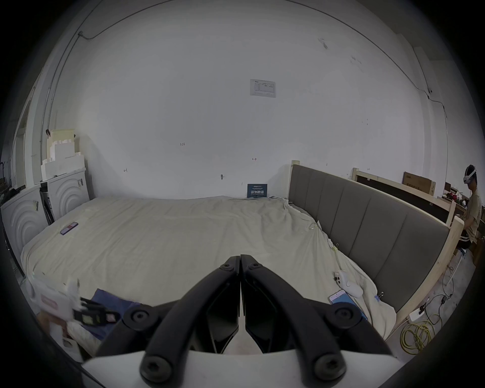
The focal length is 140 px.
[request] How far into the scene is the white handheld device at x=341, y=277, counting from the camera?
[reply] approx. 34.5 centimetres
